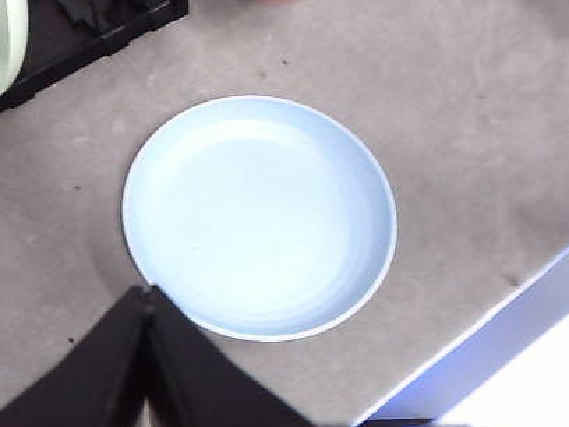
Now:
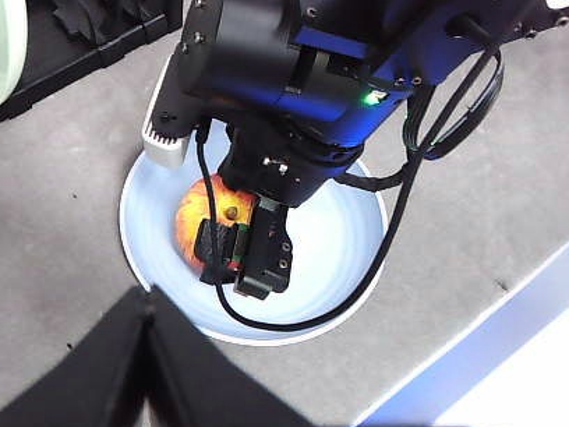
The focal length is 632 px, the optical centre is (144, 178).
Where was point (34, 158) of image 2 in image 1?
[36, 148]
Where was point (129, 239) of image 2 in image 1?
[132, 231]
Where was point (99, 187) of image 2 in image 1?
[102, 179]
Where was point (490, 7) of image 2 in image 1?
moved
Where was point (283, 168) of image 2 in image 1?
moved
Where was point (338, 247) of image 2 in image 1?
[344, 241]
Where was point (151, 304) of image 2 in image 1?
on the gripper
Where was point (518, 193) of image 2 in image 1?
[530, 186]
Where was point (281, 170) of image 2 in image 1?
moved
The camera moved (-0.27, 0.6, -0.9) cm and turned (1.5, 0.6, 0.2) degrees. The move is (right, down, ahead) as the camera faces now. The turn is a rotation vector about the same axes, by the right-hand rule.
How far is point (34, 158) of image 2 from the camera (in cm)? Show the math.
In image 1: (36, 148)
Lens distortion: small
With the camera's turn undone = (36, 148) rotated by (-1.5, -0.6, -0.2) degrees = (29, 165)
Shift in y = 165 − 158 = 7 px, too small to triangulate
Depth by eye ≈ 53.5 cm
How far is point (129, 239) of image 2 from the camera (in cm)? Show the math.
In image 1: (132, 231)
Lens distortion: small
With the camera's turn undone = (132, 231) rotated by (-1.5, -0.6, -0.2) degrees = (126, 248)
Shift in y = 248 − 239 = 9 px, too small to triangulate
Depth by eye ≈ 47.0 cm
